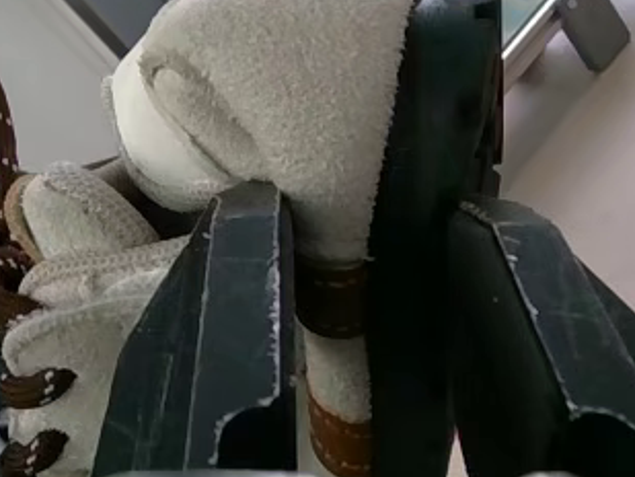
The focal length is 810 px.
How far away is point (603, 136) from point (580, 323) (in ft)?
1.581

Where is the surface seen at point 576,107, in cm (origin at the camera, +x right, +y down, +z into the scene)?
(17.9, -9.0, 56.2)

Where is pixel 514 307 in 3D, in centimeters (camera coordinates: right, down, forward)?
(1.7, 0.6, 7.3)

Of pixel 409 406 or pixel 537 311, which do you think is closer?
pixel 537 311

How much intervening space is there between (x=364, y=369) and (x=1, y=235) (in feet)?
0.198

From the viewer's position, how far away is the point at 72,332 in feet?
0.358

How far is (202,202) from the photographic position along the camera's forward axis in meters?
0.107

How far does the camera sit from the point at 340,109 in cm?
9.8

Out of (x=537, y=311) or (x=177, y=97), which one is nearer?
(x=537, y=311)

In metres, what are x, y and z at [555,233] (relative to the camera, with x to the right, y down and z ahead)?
(0.025, -0.001, 0.085)

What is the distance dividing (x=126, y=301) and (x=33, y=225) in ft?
0.061

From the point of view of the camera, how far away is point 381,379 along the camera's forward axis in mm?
107

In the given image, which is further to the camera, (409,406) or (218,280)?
(409,406)

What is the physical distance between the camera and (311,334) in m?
0.107

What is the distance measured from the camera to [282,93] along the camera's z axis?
3.86 inches

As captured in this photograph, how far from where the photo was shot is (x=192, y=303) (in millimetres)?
73

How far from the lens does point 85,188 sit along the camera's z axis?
11.1 cm

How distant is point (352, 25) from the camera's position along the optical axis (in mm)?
99

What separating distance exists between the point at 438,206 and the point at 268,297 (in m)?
0.033

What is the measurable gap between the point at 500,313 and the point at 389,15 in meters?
0.043
